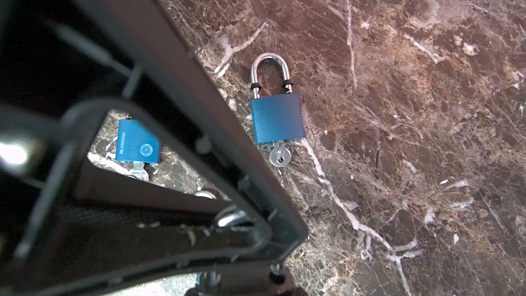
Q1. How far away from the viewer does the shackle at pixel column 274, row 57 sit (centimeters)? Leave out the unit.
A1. 24.6

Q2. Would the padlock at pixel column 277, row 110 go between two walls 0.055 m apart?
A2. Yes

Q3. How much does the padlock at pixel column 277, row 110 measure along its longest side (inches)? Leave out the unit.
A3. 3.2

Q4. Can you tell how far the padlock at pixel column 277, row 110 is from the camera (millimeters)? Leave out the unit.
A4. 231

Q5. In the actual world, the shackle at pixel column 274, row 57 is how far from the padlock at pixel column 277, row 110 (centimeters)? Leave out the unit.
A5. 5.2

